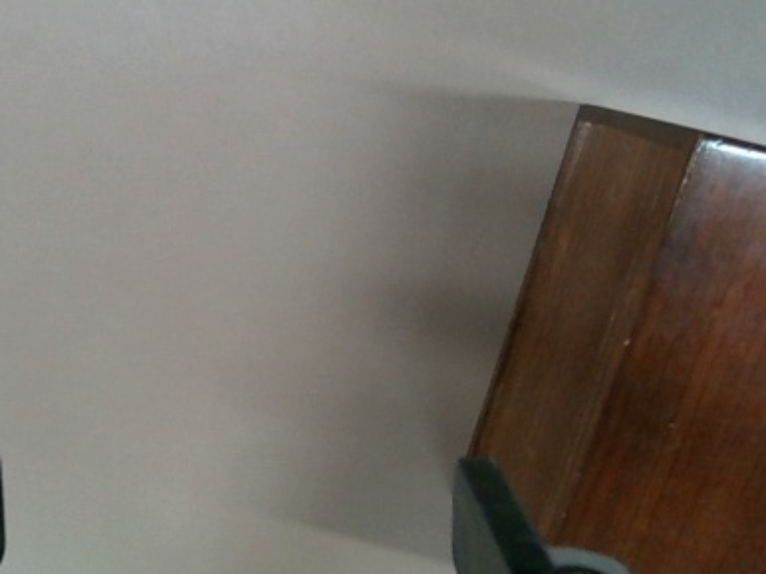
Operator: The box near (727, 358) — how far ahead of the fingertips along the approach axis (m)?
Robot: 0.229 m
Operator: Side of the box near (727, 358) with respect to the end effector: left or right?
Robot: Right
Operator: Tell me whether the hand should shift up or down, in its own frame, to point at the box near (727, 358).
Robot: Down
